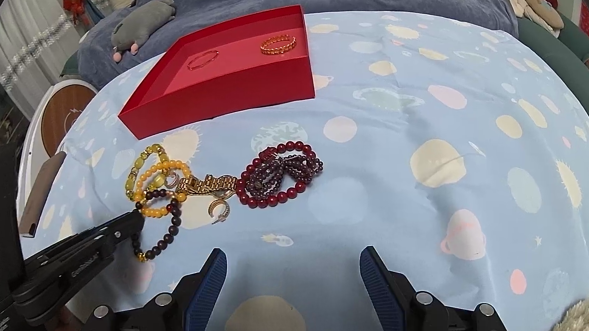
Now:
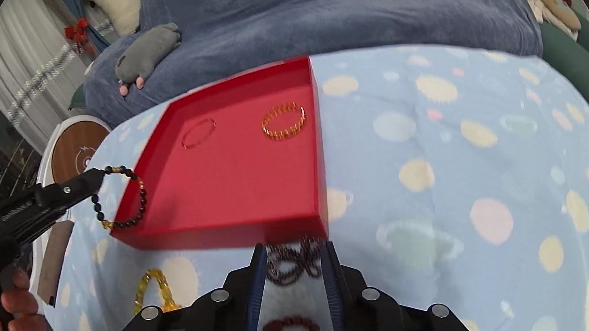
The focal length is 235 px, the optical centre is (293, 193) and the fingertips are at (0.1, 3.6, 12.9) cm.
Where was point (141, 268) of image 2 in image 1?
[140, 150]
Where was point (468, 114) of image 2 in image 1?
[425, 45]
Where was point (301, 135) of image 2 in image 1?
[292, 50]
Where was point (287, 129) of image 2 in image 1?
[282, 47]
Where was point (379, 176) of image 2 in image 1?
[353, 68]
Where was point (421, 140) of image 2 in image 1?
[386, 52]
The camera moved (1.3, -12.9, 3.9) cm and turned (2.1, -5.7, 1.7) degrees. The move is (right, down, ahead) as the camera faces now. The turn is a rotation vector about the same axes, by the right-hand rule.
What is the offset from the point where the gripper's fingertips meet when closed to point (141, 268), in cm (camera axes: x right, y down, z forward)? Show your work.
In image 1: (140, 150)
Lens distortion: too large to triangulate
Estimated depth ≈ 23.0 cm
Right of the camera ≈ -18.3 cm
Down from the camera ≈ 9.0 cm
Offset = (right, down, depth) - fingertips = (-18.3, 9.0, 23.0) - (0.1, 3.6, 12.9) = (-18.4, 5.4, 10.1) cm
Between the fingers? no
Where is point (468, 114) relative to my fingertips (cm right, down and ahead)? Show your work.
In image 1: (425, 45)
Lens distortion: too large to triangulate
Estimated depth ≈ 21.1 cm
Right of the camera ≈ 21.0 cm
Down from the camera ≈ -9.5 cm
Offset = (right, down, depth) - fingertips = (21.0, -9.5, 21.1) - (0.1, 3.6, 12.9) = (20.9, -13.1, 8.2) cm
Between the fingers? no
